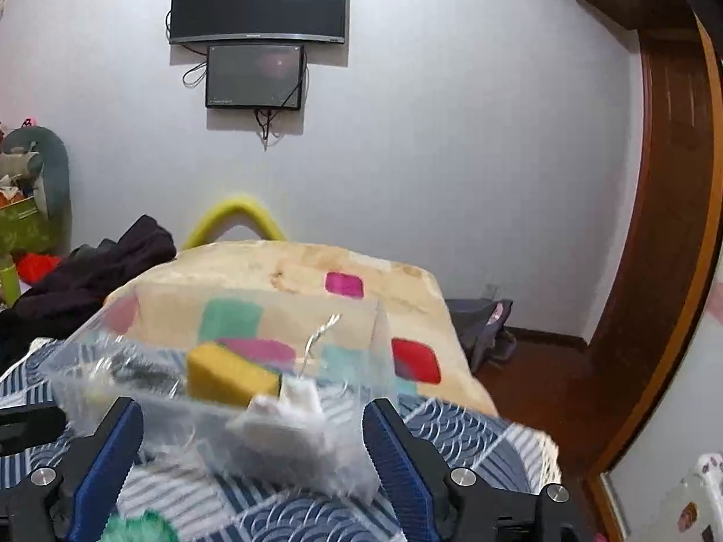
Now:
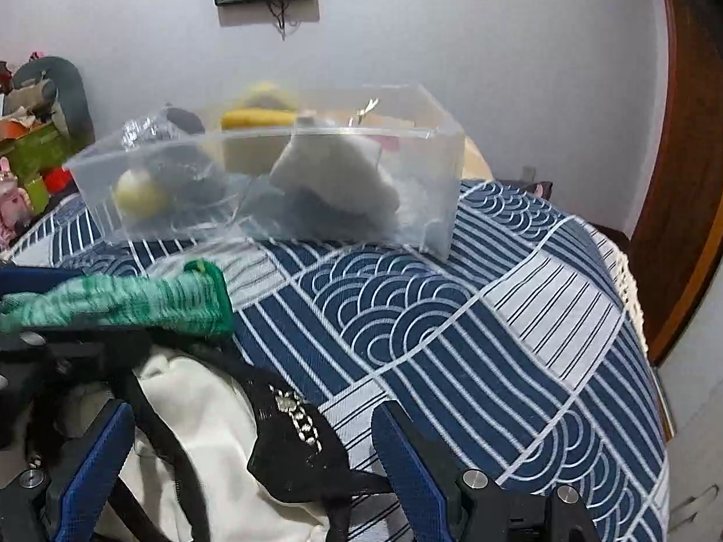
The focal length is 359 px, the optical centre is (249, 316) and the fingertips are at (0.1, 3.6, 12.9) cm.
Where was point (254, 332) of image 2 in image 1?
out of view
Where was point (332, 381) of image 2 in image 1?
out of view
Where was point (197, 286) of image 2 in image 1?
out of view
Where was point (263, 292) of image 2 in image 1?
[211, 527]
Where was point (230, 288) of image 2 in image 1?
[185, 522]
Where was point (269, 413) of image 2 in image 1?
out of view
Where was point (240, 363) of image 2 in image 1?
out of view
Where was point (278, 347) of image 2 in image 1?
out of view
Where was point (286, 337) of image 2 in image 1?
out of view
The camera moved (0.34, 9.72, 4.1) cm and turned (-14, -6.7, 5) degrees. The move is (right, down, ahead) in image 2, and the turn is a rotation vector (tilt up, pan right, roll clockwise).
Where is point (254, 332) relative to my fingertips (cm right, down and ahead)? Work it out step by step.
In image 1: out of view, so can't triangulate
Depth ≈ 17.7 cm
Right of the camera = (x − centre x) × depth / focal length = (254 − 249) × 17.7 / 359 = 0.2 cm
Down from the camera = (y − centre y) × depth / focal length = (332 − 316) × 17.7 / 359 = 0.8 cm
From the fingertips = (right, down, depth) − fingertips = (0.2, 0.8, 17.7) − (0.1, 3.6, 12.9) = (0.1, -2.8, 4.8) cm
Is that point where the fingertips would close? no
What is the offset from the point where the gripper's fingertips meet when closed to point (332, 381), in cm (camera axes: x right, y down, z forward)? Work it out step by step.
In image 1: out of view, so can't triangulate
Depth ≈ 15.0 cm
Right of the camera ≈ 3.6 cm
Down from the camera ≈ 2.8 cm
From the fingertips = (right, down, depth) − fingertips = (3.6, 2.8, 15.0) − (0.1, 3.6, 12.9) = (3.5, -0.8, 2.1) cm
Is that point where the fingertips would close? no
